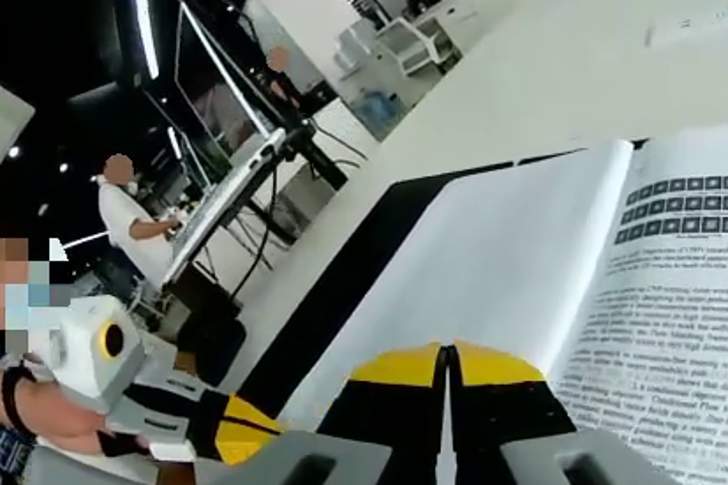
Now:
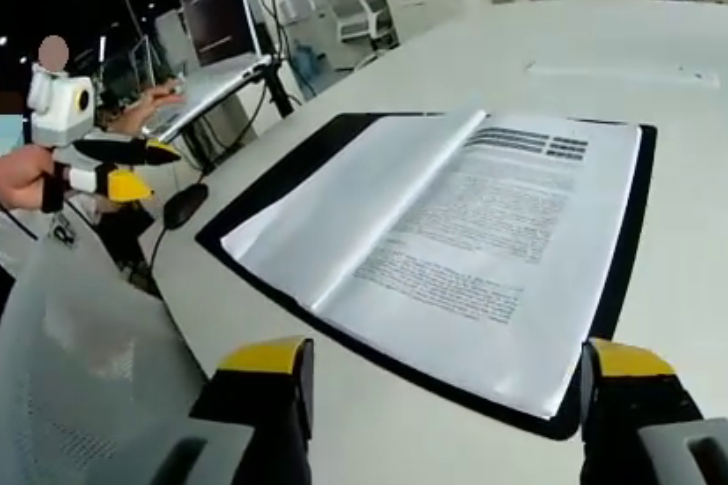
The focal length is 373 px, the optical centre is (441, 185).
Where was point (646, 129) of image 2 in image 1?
out of view
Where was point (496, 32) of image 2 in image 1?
[573, 8]
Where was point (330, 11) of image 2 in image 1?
[386, 50]
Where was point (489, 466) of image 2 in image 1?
out of view
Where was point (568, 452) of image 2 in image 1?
out of view
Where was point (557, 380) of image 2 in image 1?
out of view
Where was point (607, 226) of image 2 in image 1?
out of view
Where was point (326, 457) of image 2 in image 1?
out of view
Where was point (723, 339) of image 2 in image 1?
out of view
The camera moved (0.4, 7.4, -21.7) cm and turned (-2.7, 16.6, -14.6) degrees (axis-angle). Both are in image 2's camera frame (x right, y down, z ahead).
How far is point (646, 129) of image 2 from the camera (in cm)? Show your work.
Same point in image 1: out of view, so can't triangulate
Depth by eye ≈ 34.5 cm
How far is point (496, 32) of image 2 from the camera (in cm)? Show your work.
Same point in image 1: (573, 8)
Lens distortion: too large to triangulate
Depth by eye ≈ 80.5 cm
